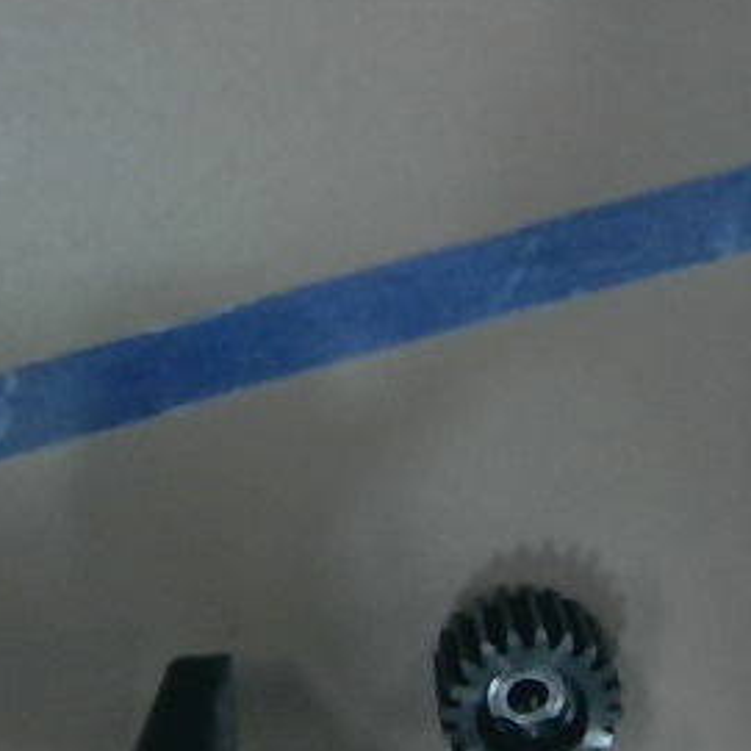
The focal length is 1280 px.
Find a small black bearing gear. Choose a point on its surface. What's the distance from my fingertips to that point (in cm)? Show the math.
Where the fingertips would meet: pixel (506, 712), depth ≈ 16.0 cm
Small black bearing gear: pixel (525, 674), depth ≈ 15.4 cm
Forward = object depth - fingertip depth = 15.4 - 16.0 = -0.6 cm
Right of the fingertips ≈ 0.2 cm
Down from the fingertips ≈ -0.7 cm
Straight-line distance = sqrt(forward^2 + right^2 + down^2) = sqrt((-0.6)^2 + 0.2^2 + (-0.7)^2) = 0.9 cm
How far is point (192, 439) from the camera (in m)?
0.151
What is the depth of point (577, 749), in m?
0.156
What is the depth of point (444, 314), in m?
0.149
